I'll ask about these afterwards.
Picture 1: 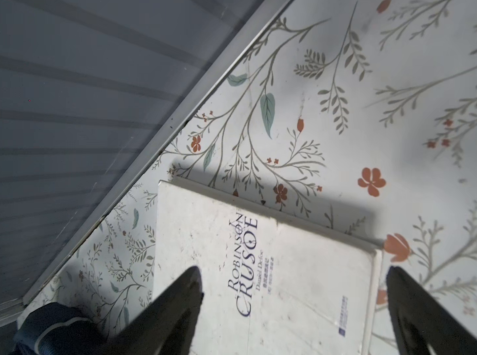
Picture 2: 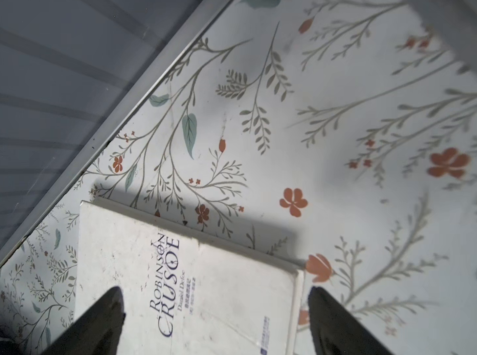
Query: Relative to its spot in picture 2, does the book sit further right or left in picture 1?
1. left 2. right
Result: 2
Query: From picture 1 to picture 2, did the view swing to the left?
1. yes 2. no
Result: 2
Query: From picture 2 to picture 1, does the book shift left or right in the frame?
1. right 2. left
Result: 1
